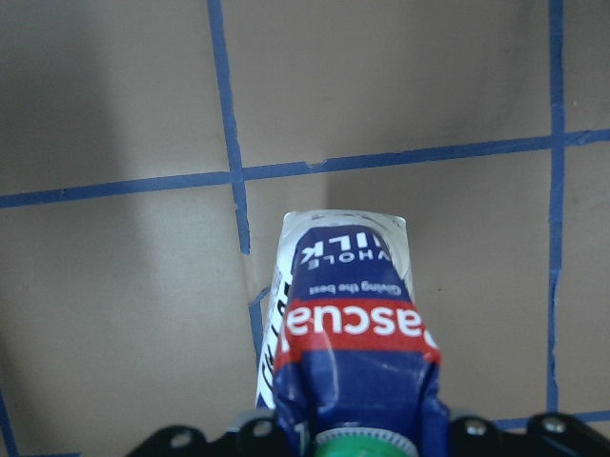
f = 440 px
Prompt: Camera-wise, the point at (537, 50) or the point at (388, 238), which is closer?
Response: point at (388, 238)

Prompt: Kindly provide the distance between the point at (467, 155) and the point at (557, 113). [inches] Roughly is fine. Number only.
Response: 3

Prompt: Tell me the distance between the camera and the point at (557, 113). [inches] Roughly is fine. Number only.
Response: 13

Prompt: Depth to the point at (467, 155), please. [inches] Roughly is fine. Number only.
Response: 13

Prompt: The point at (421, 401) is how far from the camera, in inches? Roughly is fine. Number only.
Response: 5

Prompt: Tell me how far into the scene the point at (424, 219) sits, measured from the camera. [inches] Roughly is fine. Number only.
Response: 14

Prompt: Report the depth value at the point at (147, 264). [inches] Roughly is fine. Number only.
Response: 14

